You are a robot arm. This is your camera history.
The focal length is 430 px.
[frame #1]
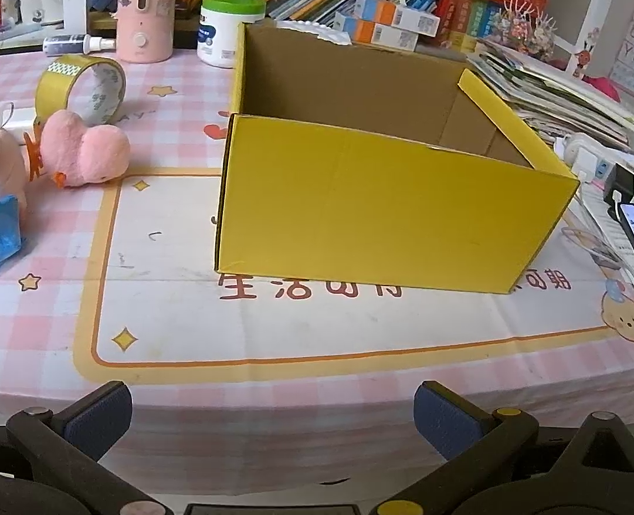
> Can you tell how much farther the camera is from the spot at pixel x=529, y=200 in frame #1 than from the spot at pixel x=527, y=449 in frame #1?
8.2 inches
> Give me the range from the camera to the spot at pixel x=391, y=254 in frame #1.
11.9 inches
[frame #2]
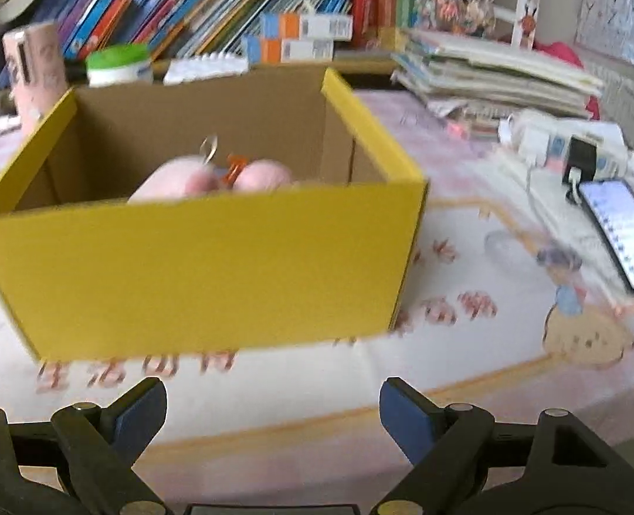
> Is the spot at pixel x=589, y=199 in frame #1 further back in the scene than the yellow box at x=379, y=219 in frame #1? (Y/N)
Y
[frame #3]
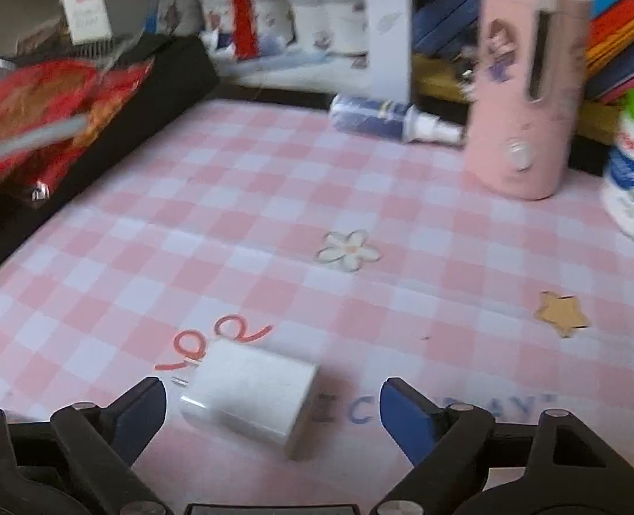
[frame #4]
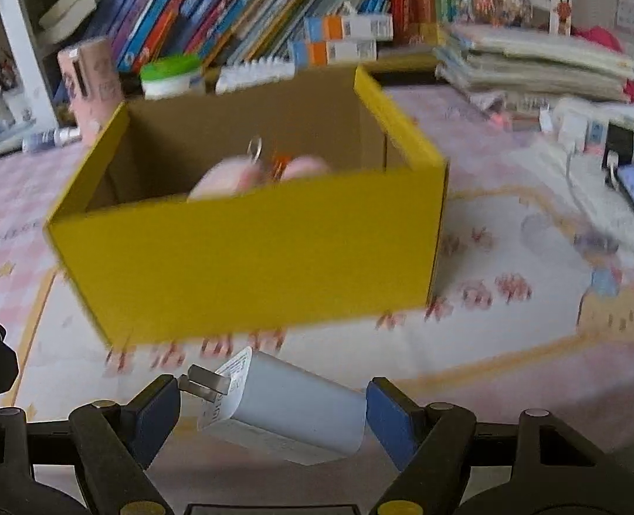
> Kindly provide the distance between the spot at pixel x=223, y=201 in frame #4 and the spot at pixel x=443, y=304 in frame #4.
7.2 inches
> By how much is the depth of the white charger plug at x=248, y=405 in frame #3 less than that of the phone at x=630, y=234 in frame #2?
8.1 inches
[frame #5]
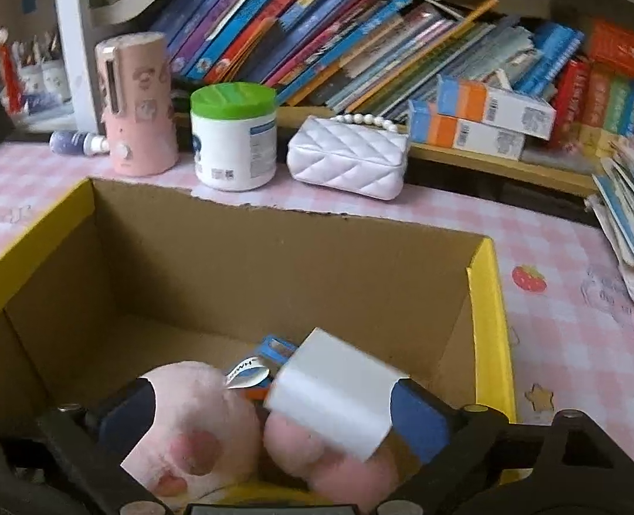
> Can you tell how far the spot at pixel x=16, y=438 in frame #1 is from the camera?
2.5 inches
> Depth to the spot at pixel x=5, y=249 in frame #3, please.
11.5 inches
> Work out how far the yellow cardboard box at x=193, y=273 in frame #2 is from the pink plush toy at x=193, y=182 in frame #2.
3.5 inches
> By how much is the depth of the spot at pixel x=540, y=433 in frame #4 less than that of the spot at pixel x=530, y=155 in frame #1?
9.5 inches
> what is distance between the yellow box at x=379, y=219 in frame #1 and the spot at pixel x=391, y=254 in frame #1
1.4 inches
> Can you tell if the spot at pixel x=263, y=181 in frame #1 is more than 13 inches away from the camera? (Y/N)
N
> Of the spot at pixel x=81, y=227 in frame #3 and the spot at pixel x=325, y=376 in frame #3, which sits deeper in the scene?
The spot at pixel x=81, y=227 in frame #3
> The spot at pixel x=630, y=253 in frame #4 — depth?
13.8 inches
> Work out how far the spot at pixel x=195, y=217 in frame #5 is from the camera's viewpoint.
9.4 inches
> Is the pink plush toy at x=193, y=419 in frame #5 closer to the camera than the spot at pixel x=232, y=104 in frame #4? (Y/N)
Y
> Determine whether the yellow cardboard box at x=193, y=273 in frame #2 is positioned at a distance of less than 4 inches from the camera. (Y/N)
N
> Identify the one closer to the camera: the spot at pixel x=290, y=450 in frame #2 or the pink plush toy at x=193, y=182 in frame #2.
The spot at pixel x=290, y=450 in frame #2
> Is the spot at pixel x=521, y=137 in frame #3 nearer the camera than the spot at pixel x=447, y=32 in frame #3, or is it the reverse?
The spot at pixel x=521, y=137 in frame #3
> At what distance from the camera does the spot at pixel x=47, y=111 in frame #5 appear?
26.3 inches
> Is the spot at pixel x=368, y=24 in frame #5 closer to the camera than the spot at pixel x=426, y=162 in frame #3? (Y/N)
N
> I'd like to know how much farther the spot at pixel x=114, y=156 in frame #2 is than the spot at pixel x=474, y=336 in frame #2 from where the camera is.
3.1 inches
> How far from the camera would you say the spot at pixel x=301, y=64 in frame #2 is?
26.8 inches
